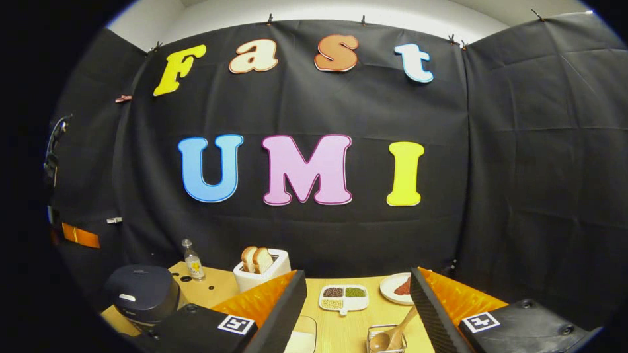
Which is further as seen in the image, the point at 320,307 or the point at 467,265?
the point at 467,265

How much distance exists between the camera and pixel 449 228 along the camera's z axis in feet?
2.933

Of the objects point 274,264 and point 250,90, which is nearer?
point 274,264

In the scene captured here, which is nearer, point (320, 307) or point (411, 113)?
point (320, 307)

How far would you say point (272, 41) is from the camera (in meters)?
0.828

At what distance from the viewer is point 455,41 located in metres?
0.926

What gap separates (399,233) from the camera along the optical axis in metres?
0.877

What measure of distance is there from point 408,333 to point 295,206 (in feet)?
2.166

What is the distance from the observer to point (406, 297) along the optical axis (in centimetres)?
54.1

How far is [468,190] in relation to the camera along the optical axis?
2.897 ft

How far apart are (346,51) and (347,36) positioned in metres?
0.132

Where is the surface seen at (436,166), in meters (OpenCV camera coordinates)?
(0.575, -0.057, 0.886)

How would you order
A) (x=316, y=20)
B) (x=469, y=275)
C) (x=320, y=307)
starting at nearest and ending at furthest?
(x=320, y=307), (x=469, y=275), (x=316, y=20)

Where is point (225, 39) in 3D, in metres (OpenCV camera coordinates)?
(-0.506, -0.773, 0.795)

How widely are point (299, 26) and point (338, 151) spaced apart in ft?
2.562

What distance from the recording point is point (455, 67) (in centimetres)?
92.3

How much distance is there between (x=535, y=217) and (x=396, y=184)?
655 millimetres

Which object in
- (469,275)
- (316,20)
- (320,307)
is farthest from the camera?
(316,20)

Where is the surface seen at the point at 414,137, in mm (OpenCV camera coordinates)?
(451, -205, 882)

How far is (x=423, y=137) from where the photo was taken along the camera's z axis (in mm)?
883

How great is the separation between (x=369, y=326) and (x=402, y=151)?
2.593 ft

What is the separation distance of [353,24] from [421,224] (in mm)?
1258

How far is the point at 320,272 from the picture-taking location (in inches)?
33.93
